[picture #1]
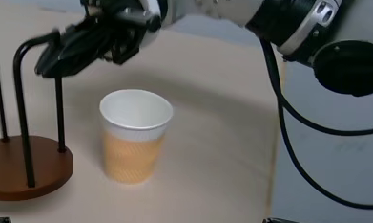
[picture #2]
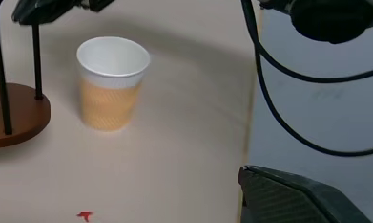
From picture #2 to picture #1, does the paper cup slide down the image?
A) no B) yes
B
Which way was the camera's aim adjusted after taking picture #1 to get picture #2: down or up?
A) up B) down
B
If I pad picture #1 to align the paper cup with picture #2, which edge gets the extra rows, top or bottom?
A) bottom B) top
A
